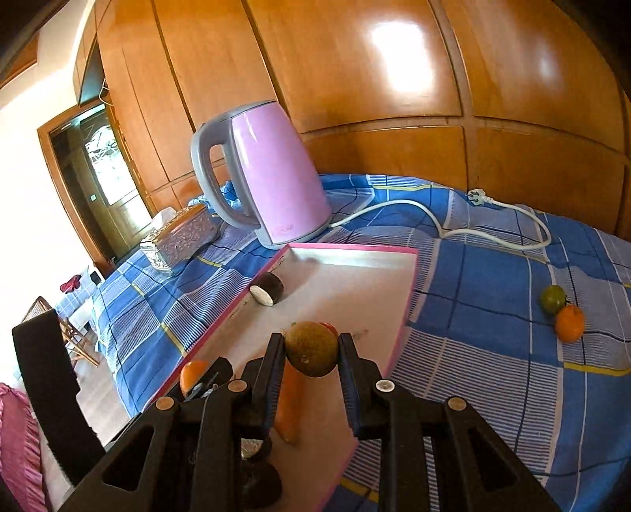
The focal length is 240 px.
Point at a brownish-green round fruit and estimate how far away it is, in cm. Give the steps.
Position in the image: (310, 344)
Edges: (311, 321), (311, 376)
Apparent size = 376 - 321 = 55 px
Real size: about 2.6 cm
Distance from the camera = focal length * real size / apparent size = 240 * 2.6 / 55 = 11.3 cm
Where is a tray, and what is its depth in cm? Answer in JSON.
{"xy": [358, 288], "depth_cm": 27.7}
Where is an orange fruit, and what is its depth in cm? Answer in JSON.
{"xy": [191, 368], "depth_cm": 18.1}
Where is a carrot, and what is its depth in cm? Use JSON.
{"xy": [290, 399], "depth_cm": 17.4}
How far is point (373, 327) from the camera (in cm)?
22.8
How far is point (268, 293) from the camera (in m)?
0.281
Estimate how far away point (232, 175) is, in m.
0.337
